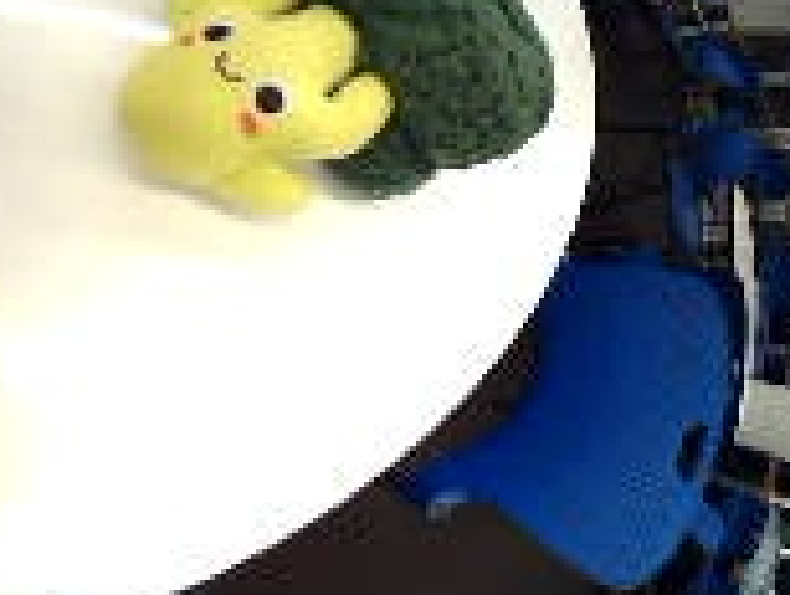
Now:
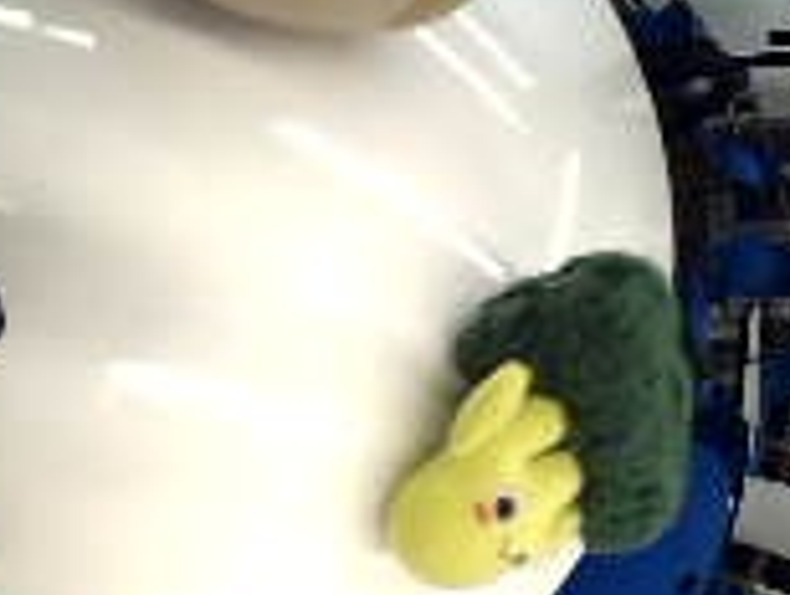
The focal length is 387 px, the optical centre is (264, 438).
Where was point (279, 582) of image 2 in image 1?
[7, 200]
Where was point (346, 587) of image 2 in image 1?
[90, 210]
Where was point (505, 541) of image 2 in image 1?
[211, 64]
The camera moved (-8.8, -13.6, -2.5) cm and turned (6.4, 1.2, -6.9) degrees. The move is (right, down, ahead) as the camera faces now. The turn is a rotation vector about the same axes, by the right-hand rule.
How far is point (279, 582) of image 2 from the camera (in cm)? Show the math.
Same point in image 1: (7, 200)
Lens distortion: too large to triangulate
Depth by eye ≈ 13.8 cm
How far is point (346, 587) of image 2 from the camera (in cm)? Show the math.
Same point in image 1: (90, 210)
Lens distortion: too large to triangulate
Depth by eye ≈ 15.0 cm
